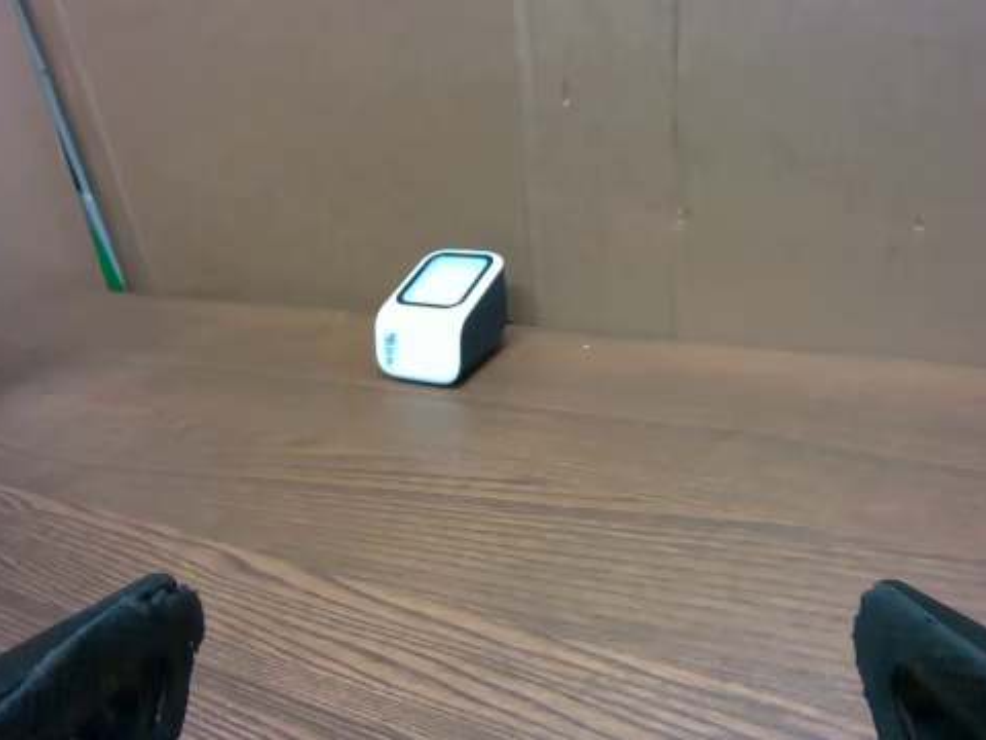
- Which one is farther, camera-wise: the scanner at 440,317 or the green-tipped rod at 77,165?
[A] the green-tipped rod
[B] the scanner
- A
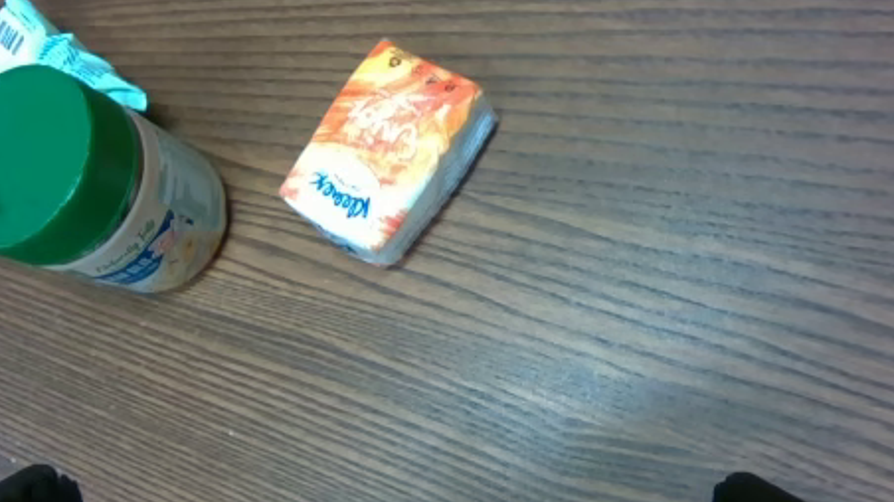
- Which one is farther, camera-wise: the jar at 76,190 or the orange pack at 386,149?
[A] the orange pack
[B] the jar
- A
